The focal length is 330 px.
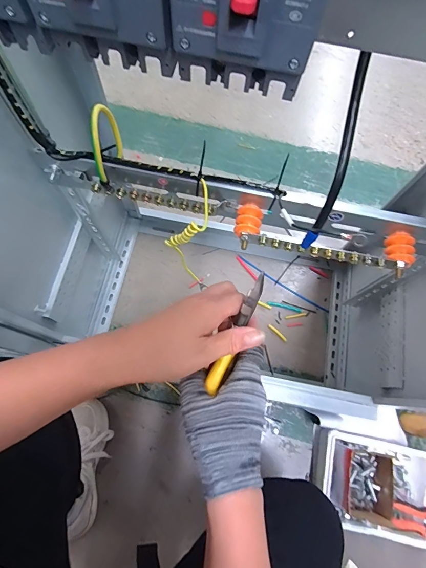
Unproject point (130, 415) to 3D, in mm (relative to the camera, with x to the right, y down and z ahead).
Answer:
(-184, 293, 732)

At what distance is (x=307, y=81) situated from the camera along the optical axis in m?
0.95

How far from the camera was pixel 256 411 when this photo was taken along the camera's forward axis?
0.29 m

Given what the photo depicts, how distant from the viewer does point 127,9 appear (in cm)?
16.8

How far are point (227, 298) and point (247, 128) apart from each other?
2.806 feet

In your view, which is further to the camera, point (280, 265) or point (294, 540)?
point (280, 265)

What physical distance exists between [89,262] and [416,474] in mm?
805

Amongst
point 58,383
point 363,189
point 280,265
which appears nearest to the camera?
point 58,383

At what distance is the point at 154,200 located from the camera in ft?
1.43

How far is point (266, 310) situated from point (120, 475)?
490mm

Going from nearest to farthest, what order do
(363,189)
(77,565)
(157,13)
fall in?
(157,13) < (77,565) < (363,189)

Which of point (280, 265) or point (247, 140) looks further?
point (247, 140)

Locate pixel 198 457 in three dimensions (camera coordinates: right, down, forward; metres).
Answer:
(-0.012, 0.145, 0.274)

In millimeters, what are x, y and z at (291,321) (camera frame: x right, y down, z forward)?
(195, 93, 813)

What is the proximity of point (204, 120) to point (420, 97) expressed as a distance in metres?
0.68

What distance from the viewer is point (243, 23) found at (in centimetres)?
16.4

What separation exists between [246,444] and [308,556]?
27.5 centimetres

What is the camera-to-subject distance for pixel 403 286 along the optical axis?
0.58 m

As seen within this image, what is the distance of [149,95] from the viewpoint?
0.98 meters

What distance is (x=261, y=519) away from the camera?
0.917 ft

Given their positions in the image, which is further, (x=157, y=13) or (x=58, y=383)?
(x=58, y=383)

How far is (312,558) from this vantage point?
0.42 metres

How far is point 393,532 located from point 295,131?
1.01 meters
